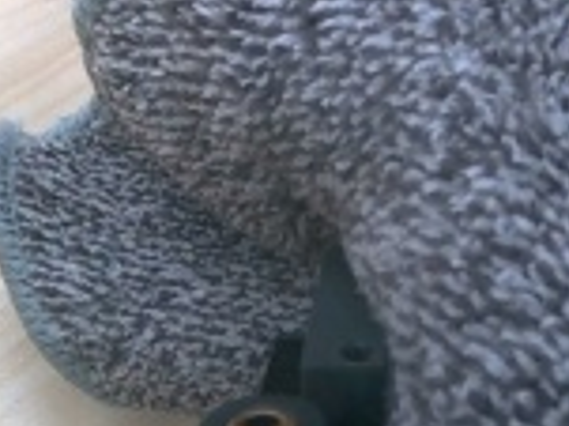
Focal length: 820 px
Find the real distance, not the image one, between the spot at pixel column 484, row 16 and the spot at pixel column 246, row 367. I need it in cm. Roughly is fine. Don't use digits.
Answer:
six centimetres
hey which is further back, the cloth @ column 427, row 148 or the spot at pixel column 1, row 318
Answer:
the spot at pixel column 1, row 318
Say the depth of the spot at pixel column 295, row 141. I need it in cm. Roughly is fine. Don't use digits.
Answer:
nine centimetres
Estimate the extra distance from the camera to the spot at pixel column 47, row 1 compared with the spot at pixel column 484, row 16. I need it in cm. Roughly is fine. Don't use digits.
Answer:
thirteen centimetres
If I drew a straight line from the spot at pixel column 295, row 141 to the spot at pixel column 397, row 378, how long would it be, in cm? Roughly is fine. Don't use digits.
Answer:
three centimetres
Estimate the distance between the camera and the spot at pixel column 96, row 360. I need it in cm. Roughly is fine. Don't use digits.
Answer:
thirteen centimetres
